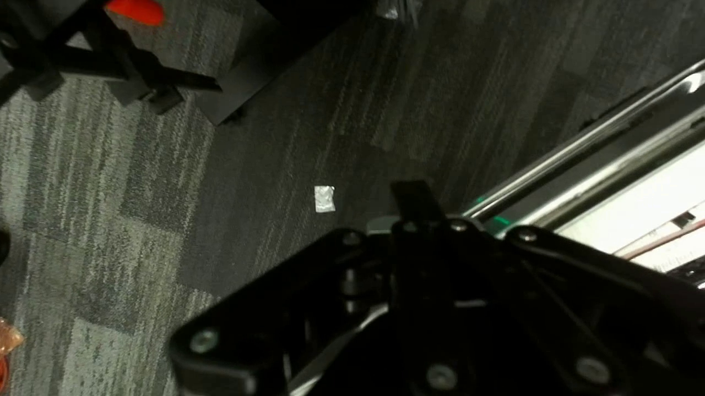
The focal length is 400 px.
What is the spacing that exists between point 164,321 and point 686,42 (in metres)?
1.617

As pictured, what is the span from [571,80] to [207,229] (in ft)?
3.476

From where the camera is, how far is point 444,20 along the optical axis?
3.355ft

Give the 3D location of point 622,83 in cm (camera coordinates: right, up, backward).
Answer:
(69.6, 30.4, -105.3)

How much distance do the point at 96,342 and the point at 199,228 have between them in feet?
1.664

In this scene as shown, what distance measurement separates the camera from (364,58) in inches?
41.01

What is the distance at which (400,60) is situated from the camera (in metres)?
1.040

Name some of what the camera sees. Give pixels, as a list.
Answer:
- shiny metal bar [579,149]

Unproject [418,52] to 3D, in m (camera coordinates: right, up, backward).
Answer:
(0.164, 0.379, -1.037)

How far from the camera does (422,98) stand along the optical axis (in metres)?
1.054

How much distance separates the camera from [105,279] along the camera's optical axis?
1195mm

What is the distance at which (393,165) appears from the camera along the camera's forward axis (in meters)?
1.084

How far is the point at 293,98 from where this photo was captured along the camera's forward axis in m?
1.066

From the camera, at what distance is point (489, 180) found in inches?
42.68

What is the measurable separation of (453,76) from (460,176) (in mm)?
263
